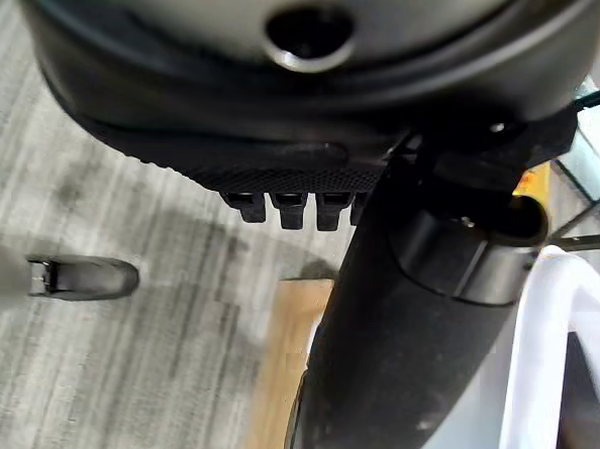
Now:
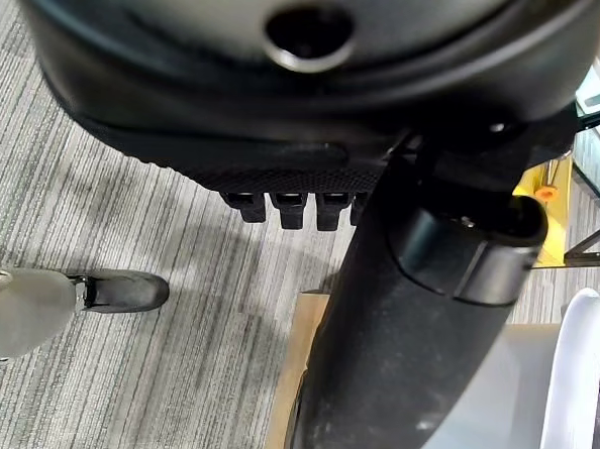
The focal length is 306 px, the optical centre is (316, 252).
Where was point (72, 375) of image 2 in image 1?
[35, 366]
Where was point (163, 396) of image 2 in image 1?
[134, 386]
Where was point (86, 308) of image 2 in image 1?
[48, 293]
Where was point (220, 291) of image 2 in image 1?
[195, 278]
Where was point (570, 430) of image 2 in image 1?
[536, 388]
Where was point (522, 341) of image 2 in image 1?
hidden
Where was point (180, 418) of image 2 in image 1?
[153, 409]
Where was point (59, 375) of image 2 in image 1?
[21, 366]
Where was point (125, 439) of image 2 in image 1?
[95, 432]
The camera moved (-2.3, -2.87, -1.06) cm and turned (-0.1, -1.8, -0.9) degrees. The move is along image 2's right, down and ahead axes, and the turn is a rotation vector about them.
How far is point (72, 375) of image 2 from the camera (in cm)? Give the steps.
Same point in image 1: (35, 366)
Lens distortion: small
Without the rotation = (35, 366) rotated by (0.1, 1.8, 0.9) degrees = (51, 358)
Parallax in x = 51 − 72 = -21 px
Pixels from centre = 51 − 316 = -265 px
Depth = (focal length × move right − pixels from centre × move ahead) / parallax = (306 × (-2.3) − (-265) × (-1.06)) / (-21) = (-703.8 − 280.9) / (-21) = -984.7 / (-21) = 46.9 cm
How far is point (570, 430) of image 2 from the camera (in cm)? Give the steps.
Same point in image 1: (536, 388)
Lens distortion: small
Without the rotation = (536, 388) rotated by (0.1, 1.8, 0.9) degrees = (549, 394)
Parallax in y = 394 − 430 = -36 px
Pixels from centre = 394 − 252 = 142 px
Depth = (focal length × move down − pixels from centre × move ahead) / parallax = (306 × (-2.87) − 142 × (-1.06)) / (-36) = (-878.22 − (-150.52)) / (-36) = -727.7 / (-36) = 20.2 cm
